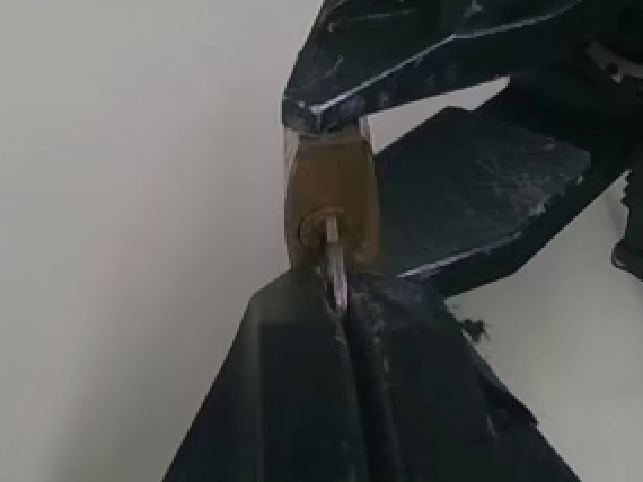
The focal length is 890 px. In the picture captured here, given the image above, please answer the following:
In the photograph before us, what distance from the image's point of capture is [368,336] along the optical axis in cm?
7.8

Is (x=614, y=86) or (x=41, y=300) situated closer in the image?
(x=614, y=86)

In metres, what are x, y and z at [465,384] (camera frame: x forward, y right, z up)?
(0.071, 0.011, -0.011)

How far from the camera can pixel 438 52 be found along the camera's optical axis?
10.0 centimetres

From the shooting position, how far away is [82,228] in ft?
0.861

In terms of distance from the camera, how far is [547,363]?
274mm

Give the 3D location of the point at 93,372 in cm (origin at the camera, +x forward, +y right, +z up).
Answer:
(22.6, -5.8, -3.4)

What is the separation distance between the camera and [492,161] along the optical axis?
135mm

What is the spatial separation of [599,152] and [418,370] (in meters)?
0.078

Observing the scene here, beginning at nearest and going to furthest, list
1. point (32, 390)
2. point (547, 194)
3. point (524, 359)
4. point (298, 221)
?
point (298, 221), point (547, 194), point (32, 390), point (524, 359)

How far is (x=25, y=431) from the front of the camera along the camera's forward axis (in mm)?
208

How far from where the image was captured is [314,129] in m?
0.097

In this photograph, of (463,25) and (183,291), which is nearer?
(463,25)

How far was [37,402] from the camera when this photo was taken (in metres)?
0.215

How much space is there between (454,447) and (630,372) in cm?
23.1

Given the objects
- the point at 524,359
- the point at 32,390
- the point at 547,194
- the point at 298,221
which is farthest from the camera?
the point at 524,359

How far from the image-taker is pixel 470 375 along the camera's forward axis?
0.072 meters

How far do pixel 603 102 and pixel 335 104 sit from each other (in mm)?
64

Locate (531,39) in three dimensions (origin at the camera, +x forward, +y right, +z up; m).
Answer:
(0.111, 0.026, 0.025)

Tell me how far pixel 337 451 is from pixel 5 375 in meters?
0.172

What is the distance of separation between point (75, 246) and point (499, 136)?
6.05 inches

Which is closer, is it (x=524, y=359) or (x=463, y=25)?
(x=463, y=25)
